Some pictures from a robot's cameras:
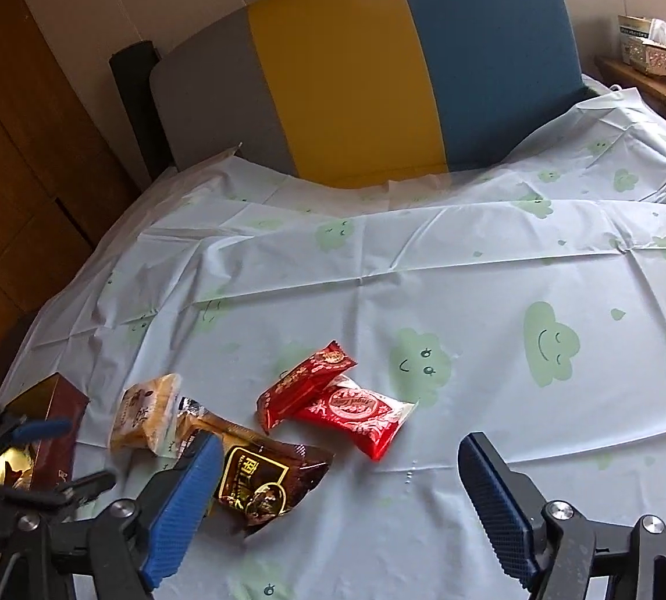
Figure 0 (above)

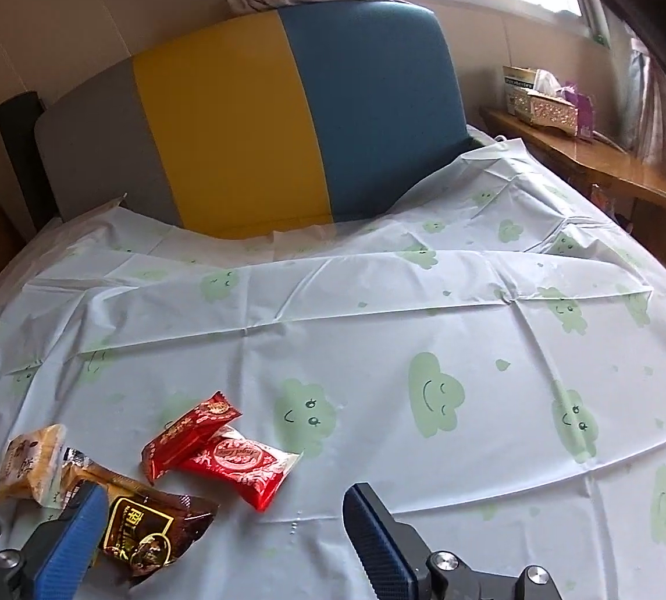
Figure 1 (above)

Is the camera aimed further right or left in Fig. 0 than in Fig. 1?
Left.
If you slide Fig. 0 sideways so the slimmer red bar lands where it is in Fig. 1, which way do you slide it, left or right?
Left.
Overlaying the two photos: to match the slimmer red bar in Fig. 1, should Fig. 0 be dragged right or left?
Left.
